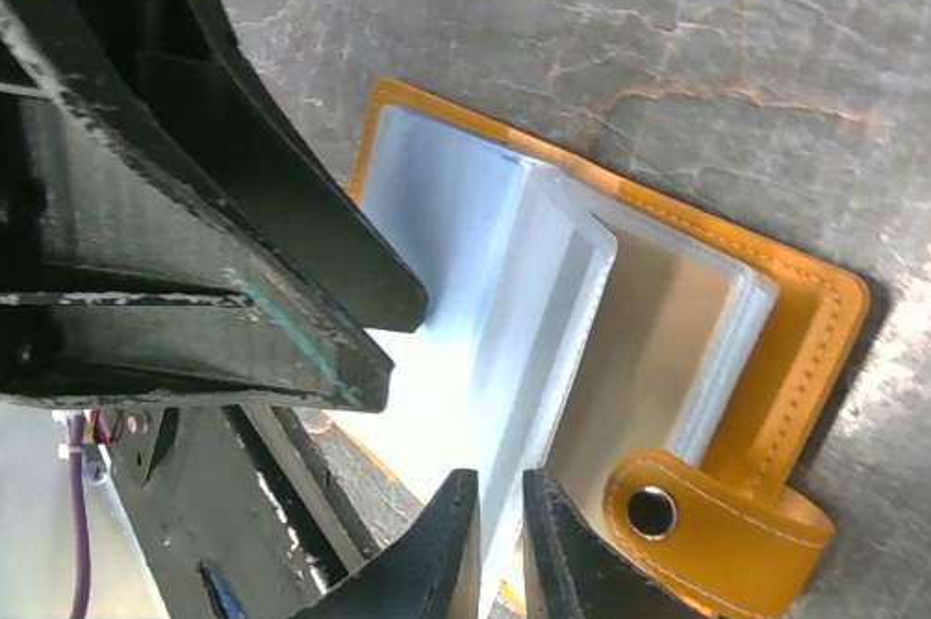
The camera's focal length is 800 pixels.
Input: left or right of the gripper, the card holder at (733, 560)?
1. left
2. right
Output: 2.
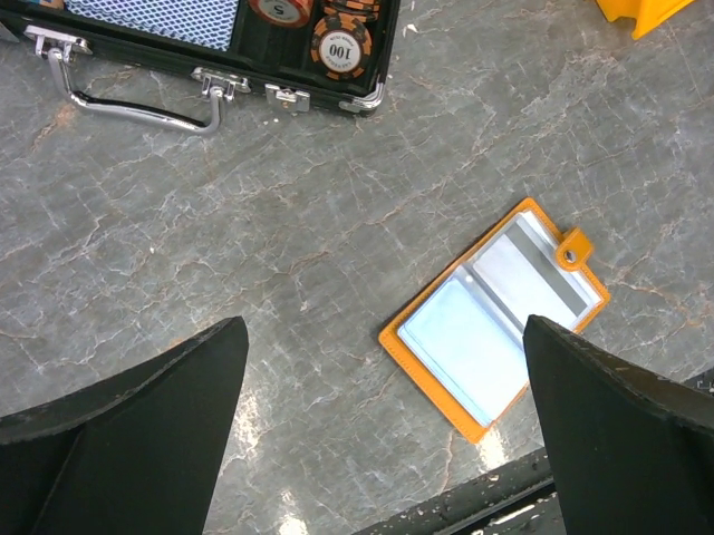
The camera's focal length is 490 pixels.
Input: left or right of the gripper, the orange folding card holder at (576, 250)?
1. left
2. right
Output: 2.
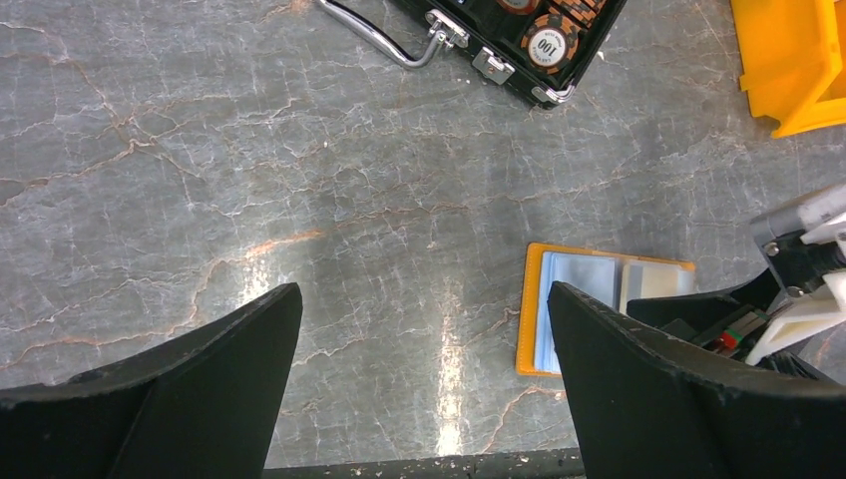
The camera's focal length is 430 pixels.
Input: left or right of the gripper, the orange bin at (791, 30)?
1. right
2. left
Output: 1.
